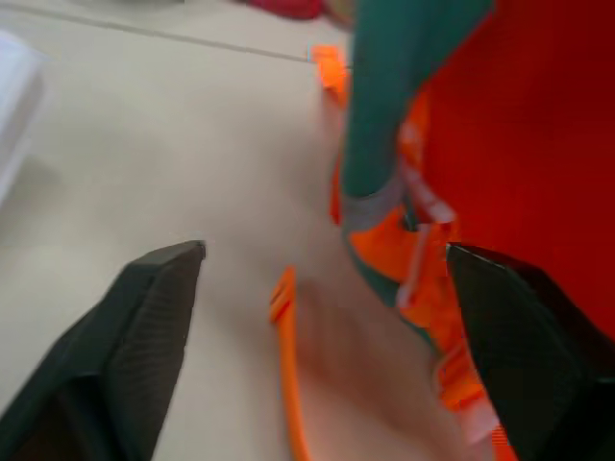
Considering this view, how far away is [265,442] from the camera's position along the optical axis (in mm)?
135

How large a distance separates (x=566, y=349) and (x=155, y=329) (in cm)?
6.8

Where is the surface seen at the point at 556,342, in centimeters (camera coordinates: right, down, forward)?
(4.2, 1.8, 6.1)

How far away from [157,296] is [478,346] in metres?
0.069

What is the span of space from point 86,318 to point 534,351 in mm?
77

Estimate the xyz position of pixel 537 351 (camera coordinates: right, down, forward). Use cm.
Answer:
(4.1, 2.1, 6.5)

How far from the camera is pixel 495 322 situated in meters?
0.076

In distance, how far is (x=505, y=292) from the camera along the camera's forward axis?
7.2 cm

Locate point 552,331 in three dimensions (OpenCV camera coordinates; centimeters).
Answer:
(4.1, 1.7, 6.2)

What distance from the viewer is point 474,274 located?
8.6cm

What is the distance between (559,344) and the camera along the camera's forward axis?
61mm

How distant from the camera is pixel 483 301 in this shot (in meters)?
0.081

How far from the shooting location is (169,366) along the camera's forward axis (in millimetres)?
74

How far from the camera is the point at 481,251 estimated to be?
3.51 inches

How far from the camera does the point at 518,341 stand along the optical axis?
7.0cm

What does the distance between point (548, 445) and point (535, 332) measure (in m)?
0.018
